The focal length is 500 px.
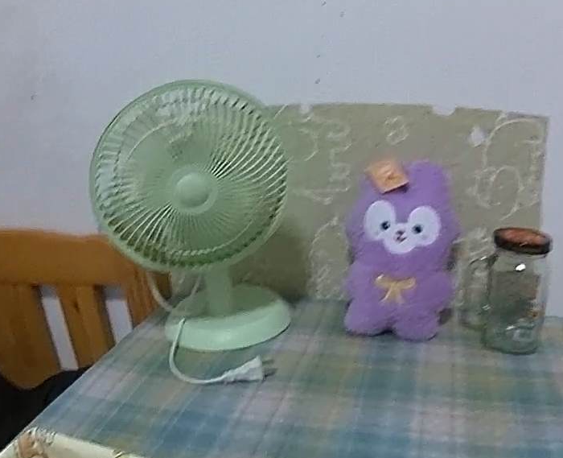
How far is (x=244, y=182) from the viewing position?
0.521 meters

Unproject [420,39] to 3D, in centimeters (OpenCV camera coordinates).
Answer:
(17.3, -25.3, 59.4)

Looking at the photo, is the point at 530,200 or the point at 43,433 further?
the point at 530,200

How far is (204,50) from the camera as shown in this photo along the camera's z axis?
26.56 inches

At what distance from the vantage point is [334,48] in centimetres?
62.8

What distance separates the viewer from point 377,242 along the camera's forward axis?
1.941ft

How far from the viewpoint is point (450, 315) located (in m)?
0.651

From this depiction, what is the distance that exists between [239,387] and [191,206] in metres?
0.199

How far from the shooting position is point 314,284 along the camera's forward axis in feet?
2.378

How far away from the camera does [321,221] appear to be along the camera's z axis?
69.8 centimetres

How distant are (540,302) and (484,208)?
15.5 centimetres

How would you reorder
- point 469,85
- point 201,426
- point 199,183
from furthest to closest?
point 469,85, point 199,183, point 201,426

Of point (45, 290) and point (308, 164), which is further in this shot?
point (45, 290)

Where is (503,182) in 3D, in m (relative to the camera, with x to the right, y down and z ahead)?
(0.288, -0.074, 0.610)

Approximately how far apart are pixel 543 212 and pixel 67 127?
0.731 meters

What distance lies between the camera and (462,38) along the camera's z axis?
57.8cm

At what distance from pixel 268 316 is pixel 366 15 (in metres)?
0.420

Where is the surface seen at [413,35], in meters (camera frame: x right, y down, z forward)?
(0.164, -0.258, 0.595)

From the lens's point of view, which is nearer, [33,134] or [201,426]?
[201,426]

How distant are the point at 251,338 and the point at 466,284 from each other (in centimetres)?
30.6

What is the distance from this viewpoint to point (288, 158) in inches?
27.00

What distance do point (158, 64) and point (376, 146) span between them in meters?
0.335

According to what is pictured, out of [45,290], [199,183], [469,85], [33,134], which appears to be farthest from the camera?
[45,290]
